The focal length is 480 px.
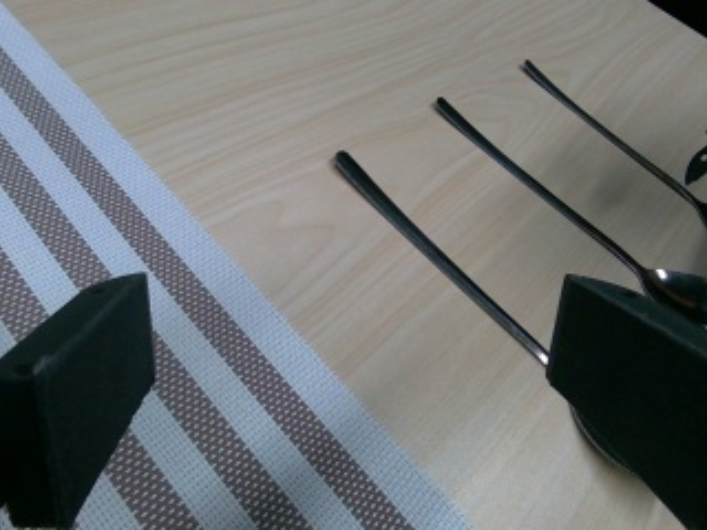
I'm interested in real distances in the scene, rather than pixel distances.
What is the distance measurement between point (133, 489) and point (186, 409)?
25 millimetres

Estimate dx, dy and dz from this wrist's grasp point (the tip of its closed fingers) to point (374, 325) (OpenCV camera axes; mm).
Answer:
(8, 15, 65)

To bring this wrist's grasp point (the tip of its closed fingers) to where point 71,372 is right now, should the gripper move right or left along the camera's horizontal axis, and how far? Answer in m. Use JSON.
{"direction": "left", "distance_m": 0.038}

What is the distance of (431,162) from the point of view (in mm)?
241

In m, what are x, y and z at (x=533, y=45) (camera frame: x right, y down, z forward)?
(0.126, -0.155, 0.349)

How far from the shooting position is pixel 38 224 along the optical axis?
156 millimetres

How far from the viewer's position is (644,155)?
0.31 m

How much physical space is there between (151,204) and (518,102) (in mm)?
226

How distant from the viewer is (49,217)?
0.521 feet

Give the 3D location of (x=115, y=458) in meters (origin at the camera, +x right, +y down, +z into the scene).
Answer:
(-0.066, 0.054, 0.127)

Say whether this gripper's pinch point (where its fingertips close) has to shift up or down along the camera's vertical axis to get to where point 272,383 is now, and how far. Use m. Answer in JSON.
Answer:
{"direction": "down", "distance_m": 0.031}

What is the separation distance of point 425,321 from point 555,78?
0.756ft

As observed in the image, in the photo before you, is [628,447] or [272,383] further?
[272,383]

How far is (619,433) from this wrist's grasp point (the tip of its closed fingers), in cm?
5.8

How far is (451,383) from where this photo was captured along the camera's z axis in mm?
176

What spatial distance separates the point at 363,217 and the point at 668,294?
5.79 inches

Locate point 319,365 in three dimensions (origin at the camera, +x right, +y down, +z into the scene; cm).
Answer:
(-1.2, 3.4, 16.3)

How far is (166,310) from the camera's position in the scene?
0.15 m

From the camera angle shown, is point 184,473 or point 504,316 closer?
point 184,473

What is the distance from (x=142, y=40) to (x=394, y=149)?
5.27 inches

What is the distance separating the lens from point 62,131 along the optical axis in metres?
0.18

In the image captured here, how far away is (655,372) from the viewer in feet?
0.25

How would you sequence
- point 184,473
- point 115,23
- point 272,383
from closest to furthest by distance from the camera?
point 184,473 → point 272,383 → point 115,23

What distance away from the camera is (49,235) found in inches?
6.12

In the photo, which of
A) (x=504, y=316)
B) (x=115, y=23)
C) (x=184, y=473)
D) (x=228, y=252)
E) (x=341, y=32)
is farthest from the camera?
(x=341, y=32)

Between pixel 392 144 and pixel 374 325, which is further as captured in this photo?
pixel 392 144

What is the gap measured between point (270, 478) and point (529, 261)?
0.487 feet
